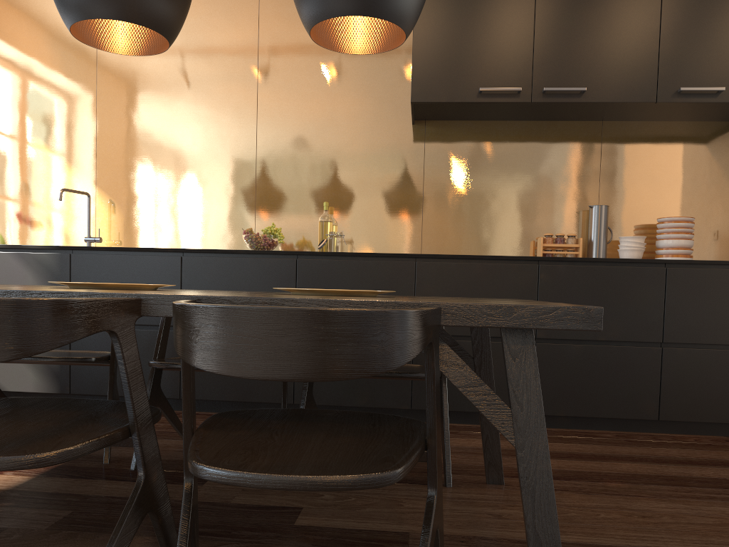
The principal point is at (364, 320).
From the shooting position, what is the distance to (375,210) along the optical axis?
398 cm

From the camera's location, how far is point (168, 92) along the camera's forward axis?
13.3ft

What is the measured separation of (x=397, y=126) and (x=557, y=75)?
1007mm

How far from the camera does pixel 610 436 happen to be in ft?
10.2

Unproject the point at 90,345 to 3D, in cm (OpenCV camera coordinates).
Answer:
(-151, 14, 346)

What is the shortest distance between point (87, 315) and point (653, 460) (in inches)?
95.0

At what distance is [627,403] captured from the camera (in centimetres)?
321

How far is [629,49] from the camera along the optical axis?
3344mm

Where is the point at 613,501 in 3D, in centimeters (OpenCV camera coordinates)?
(85, 62, 214)

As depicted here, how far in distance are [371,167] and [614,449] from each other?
2.19 meters

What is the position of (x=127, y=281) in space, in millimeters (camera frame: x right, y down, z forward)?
(-1287, -213, 3424)

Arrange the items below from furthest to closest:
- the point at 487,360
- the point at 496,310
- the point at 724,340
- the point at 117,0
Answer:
the point at 724,340 → the point at 487,360 → the point at 117,0 → the point at 496,310

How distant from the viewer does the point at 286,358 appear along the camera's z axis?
978mm

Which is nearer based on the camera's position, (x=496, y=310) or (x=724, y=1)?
(x=496, y=310)

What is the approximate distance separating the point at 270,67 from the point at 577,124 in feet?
6.39

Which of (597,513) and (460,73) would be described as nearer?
(597,513)

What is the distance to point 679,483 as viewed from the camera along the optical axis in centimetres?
237

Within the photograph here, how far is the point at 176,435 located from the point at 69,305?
6.29 ft

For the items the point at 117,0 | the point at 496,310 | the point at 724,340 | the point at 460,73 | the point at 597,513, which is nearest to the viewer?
the point at 496,310

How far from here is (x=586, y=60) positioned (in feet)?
11.0

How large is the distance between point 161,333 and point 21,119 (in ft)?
8.65

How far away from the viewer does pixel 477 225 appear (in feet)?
12.9
